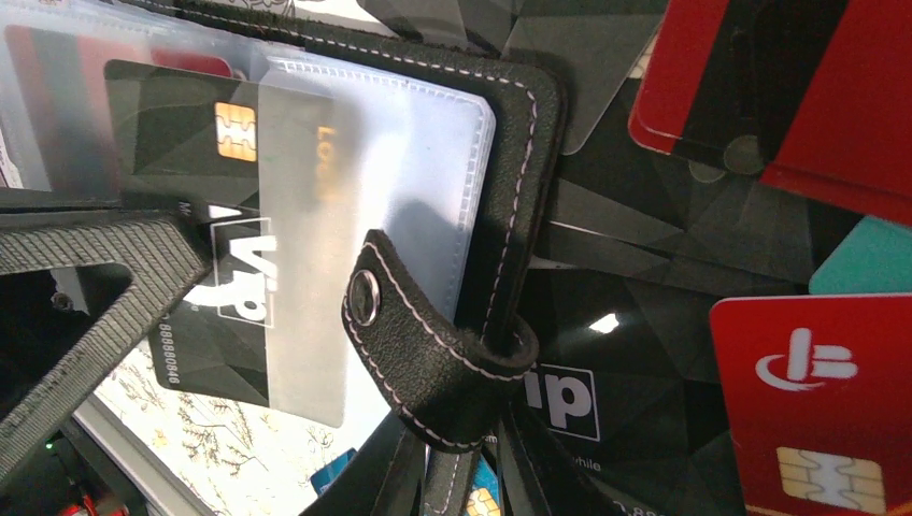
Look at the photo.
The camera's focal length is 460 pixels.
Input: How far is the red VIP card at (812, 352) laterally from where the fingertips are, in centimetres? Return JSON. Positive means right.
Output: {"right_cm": 4.4}
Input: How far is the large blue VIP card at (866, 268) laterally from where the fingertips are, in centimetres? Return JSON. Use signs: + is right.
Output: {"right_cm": 4.6}
